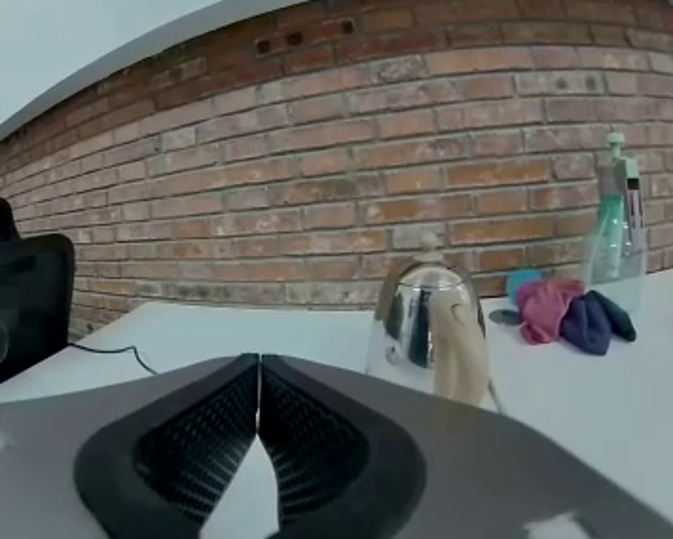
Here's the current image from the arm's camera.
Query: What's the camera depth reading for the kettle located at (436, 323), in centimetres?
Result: 31.5 centimeters
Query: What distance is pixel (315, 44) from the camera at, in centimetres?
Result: 51.9 centimeters
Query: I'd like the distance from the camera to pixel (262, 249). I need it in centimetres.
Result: 67.4 centimeters
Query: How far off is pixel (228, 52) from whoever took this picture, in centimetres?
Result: 53.3 centimeters
